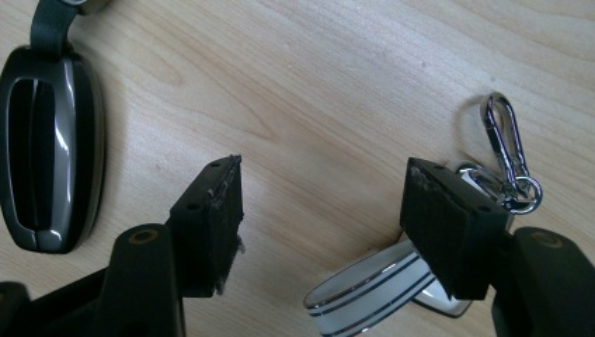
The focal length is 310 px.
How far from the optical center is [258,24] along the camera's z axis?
0.442 ft

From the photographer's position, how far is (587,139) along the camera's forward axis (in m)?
0.14

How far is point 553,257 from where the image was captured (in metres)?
0.06

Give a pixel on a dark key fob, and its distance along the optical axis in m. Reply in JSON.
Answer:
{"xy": [44, 148], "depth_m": 0.125}

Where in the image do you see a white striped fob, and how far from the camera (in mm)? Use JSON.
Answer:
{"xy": [365, 295], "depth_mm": 107}

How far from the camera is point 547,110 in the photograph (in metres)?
0.14

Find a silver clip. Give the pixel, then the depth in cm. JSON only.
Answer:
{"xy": [507, 150], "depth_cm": 13.8}

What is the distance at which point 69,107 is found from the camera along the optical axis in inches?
4.85

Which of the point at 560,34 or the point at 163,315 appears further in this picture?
the point at 560,34

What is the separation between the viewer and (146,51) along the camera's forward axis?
135 mm

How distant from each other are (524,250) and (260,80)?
0.372 ft

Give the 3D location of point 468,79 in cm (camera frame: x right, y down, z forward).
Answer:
(7.8, -4.1, 13.9)

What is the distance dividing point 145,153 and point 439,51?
143 mm

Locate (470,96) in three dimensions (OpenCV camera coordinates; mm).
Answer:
(80, -33, 140)

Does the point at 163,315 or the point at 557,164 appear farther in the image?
the point at 557,164

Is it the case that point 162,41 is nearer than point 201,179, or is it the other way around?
point 201,179

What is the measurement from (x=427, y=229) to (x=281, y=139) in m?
0.08

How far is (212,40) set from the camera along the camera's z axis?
0.444 feet

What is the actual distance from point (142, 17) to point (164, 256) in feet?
0.39

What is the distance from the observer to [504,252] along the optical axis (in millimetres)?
68
